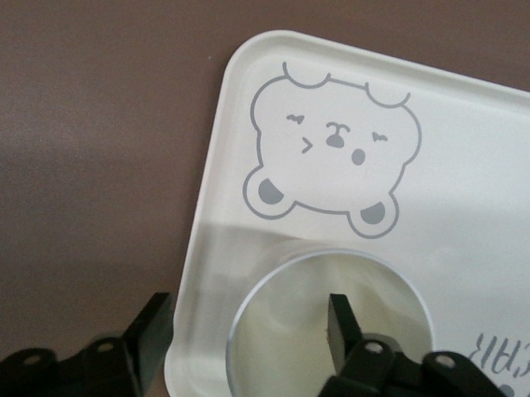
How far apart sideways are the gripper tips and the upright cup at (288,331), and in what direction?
right by 1.9 cm
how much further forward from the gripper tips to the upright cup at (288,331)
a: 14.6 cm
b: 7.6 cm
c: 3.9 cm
c
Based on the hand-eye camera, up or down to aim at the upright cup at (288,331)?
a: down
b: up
a
